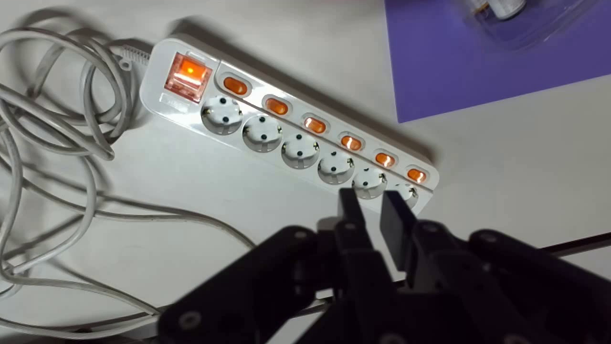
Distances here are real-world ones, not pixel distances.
point-to-point distance the spot at column 505, row 226–the spot at column 183, row 75:
44.2 cm
the spot at column 477, row 37 distance to camera:
32.0 cm
closest to lens, the spot at column 416, row 117 or the spot at column 596, row 328:
the spot at column 596, row 328
